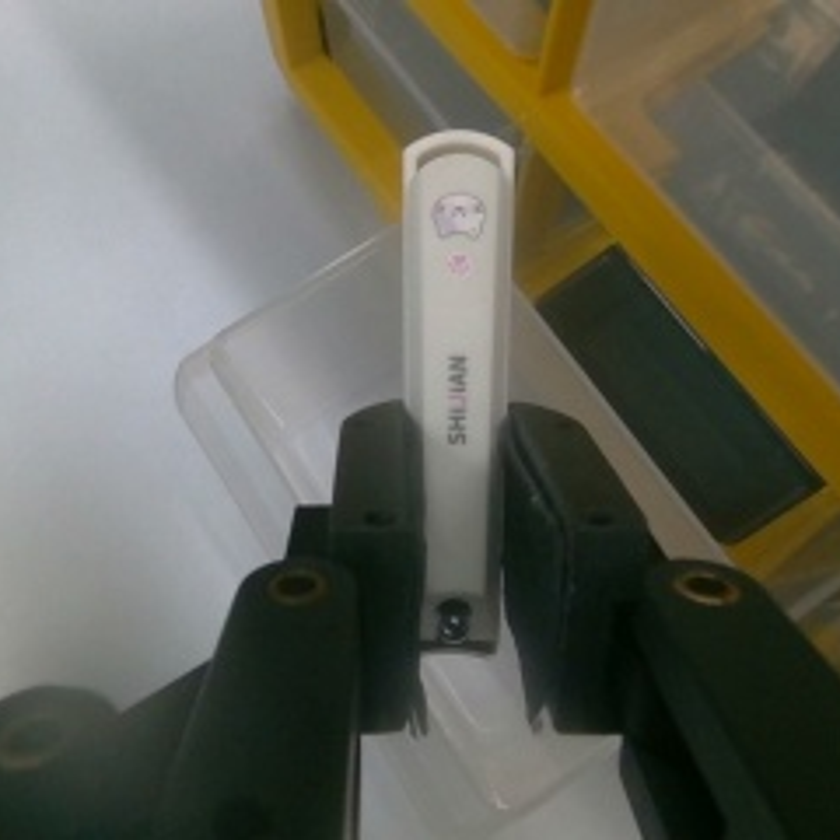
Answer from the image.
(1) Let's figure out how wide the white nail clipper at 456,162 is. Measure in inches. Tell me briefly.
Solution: The white nail clipper at 456,162 is roughly 0.4 inches across.
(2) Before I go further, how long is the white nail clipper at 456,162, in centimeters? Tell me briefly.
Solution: Measured along its longest side, the white nail clipper at 456,162 is about 5.9 centimeters.
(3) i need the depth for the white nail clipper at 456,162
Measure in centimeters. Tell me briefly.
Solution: The white nail clipper at 456,162 has a depth from the camera of 8.4 centimeters.
